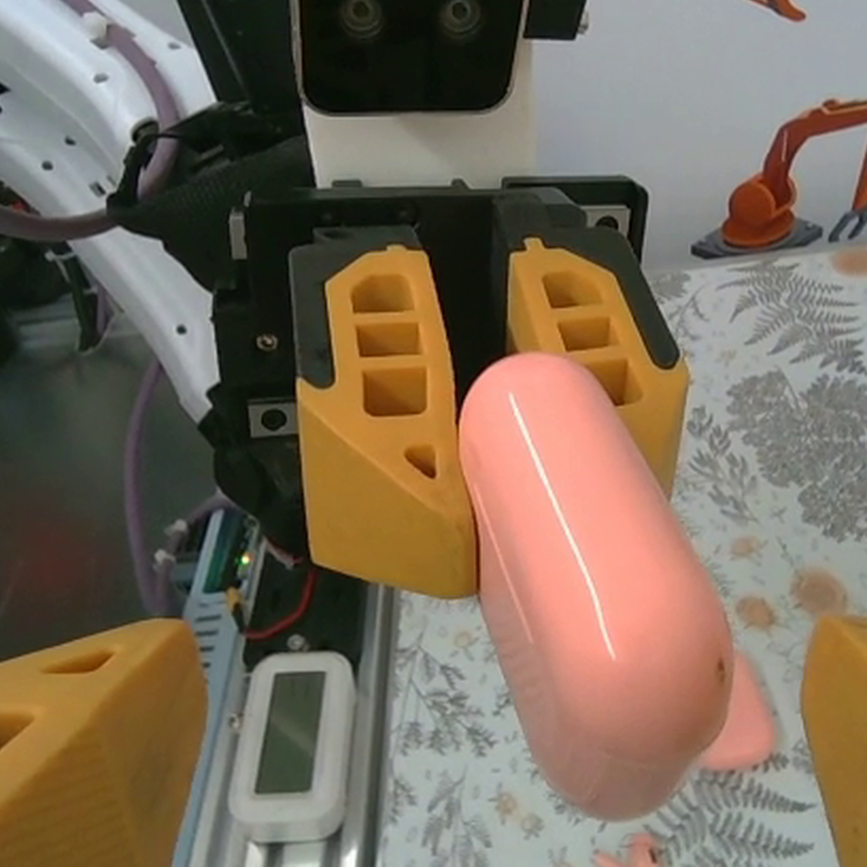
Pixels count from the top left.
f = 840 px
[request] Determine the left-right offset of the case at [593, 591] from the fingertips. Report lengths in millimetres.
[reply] right by 10 millimetres
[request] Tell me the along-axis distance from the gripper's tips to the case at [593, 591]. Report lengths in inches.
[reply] about 0.2 inches
